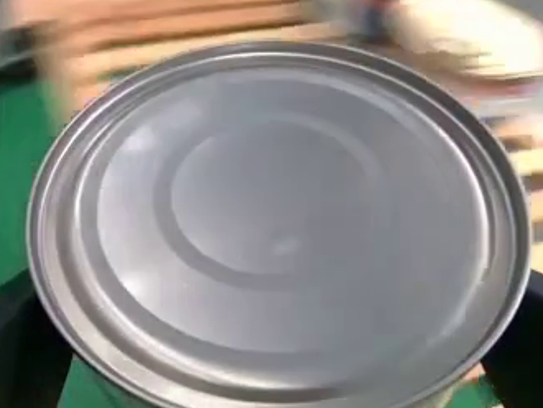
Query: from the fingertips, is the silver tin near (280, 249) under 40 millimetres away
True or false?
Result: true
